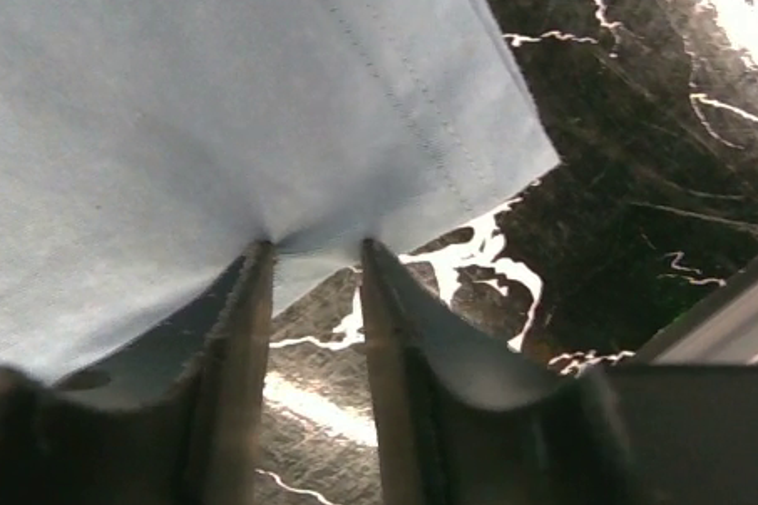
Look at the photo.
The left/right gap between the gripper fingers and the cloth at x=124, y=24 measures three centimetres left.
